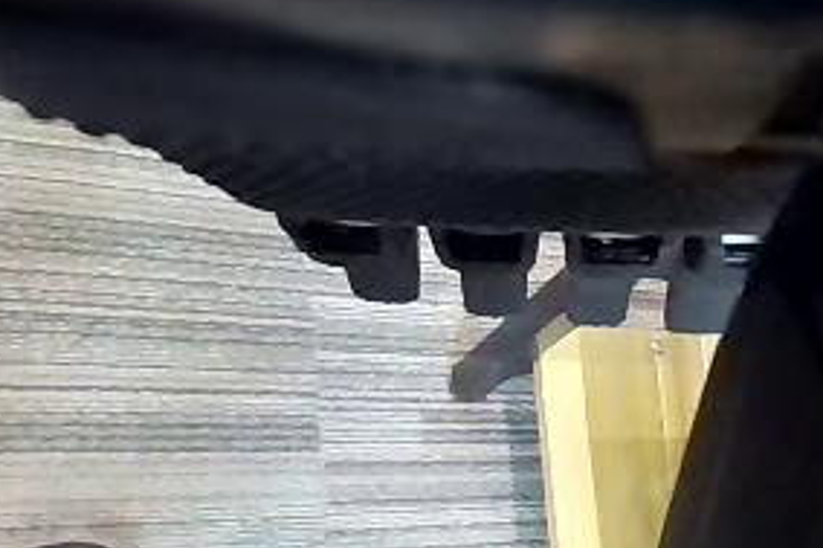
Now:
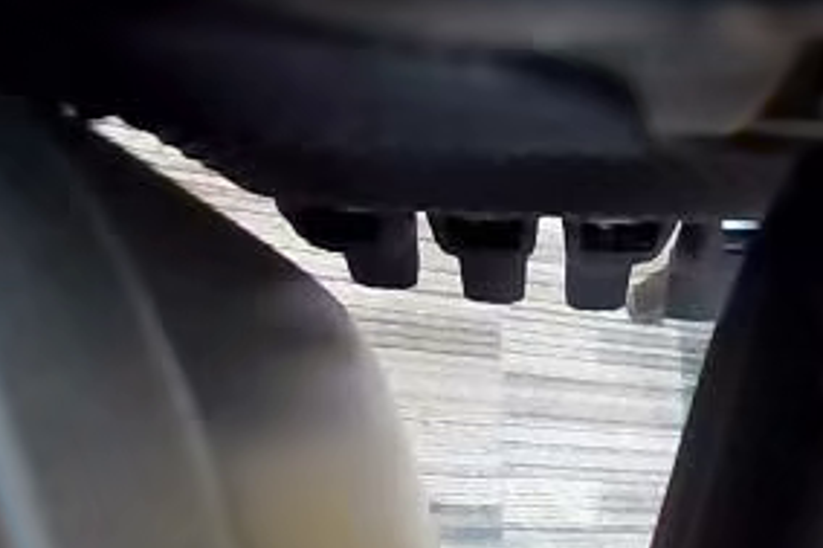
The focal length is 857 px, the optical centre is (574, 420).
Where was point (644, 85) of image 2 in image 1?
on the gripper
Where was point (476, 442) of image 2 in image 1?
[299, 535]
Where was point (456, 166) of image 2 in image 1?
on the gripper
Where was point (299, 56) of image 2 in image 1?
on the gripper
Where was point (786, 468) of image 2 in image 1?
on the gripper
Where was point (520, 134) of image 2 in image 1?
on the gripper
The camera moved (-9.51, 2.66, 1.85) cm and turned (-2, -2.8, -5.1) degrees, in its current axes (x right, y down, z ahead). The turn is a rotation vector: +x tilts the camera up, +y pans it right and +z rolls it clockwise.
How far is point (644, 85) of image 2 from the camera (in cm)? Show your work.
Same point in image 1: it moves with the camera, so can't triangulate
Depth ≈ 5.1 cm
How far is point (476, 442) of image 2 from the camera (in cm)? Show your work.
Same point in image 1: (299, 535)
Lens distortion: small
With the camera's turn undone = (299, 535) rotated by (2, 2.8, 5.1) degrees = (338, 481)
Disparity in x = 338 − 476 = -138 px
Pixels from centre = 338 − 574 = -236 px
Depth = (focal length × move right − pixels from centre × move ahead) ÷ disparity = (857 × (-9.51) − (-236) × 1.85) ÷ (-138) = (-8150.07 − (-436.6)) ÷ (-138) = -7713.47 ÷ (-138) = 55.9 cm
